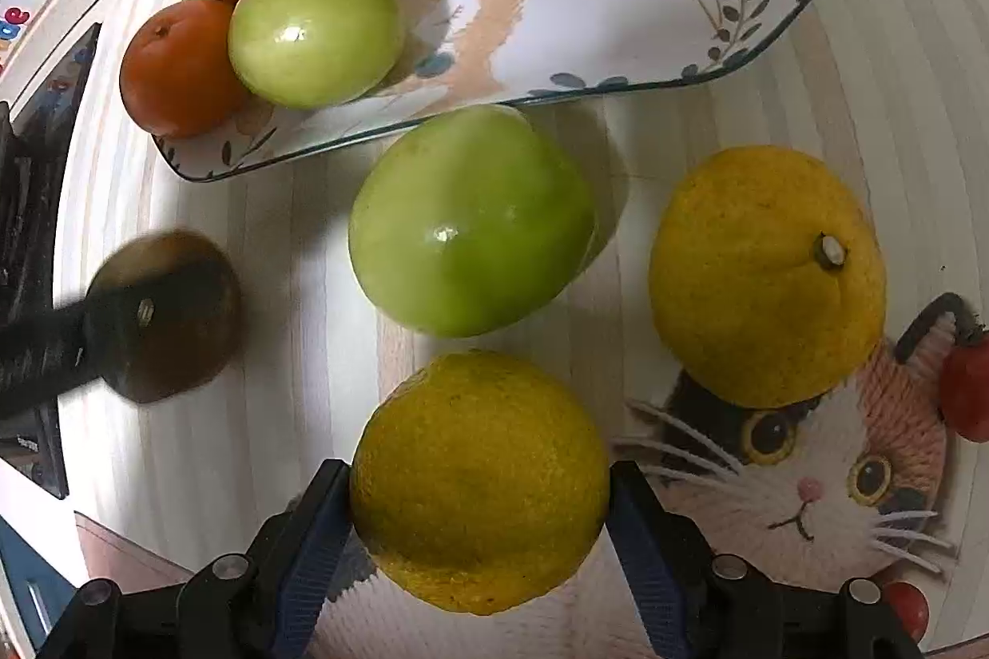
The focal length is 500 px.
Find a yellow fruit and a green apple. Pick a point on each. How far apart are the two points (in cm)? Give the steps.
Yellow fruit: pixel (767, 270), depth: about 7.3 cm
Green apple: pixel (474, 219), depth: about 9.7 cm
Offset across the image: about 5.2 cm
Depth offset = 9.7 - 7.3 = 2.4 cm
Total distance = sqrt(offset across the image^2 + depth offset^2) = sqrt(5.2^2 + 2.4^2) = 5.7 cm
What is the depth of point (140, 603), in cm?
6.3
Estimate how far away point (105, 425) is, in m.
0.236
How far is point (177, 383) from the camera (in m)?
0.149
